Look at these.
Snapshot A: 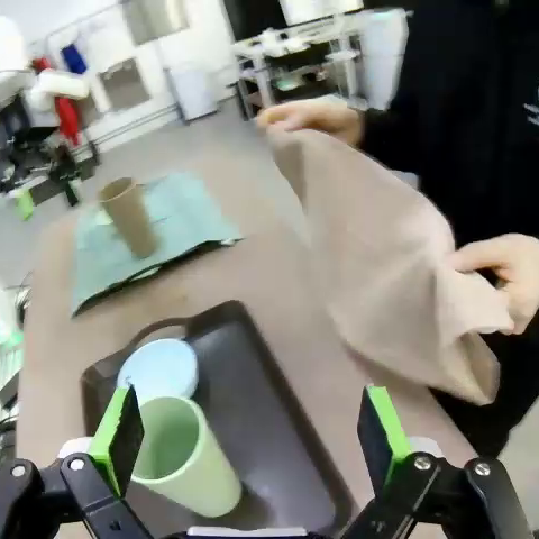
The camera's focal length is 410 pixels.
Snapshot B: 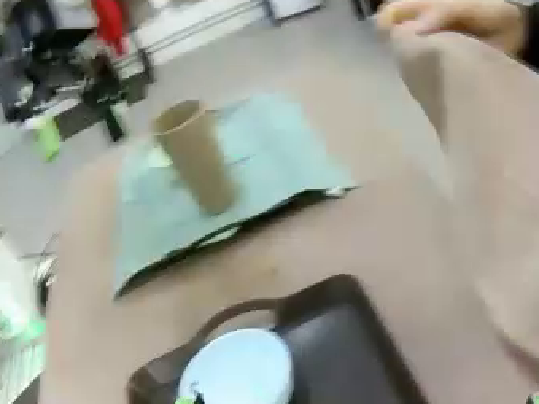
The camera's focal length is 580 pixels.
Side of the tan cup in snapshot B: left.
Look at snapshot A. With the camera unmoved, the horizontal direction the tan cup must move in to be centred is right.
